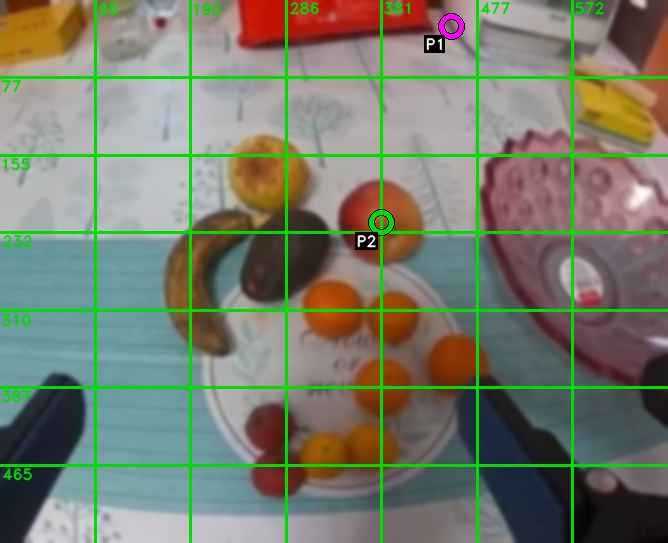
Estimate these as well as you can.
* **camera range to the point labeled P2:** 36.4 centimetres.
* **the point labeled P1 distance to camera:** 68.1 centimetres.
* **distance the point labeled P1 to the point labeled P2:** 51.2 centimetres.
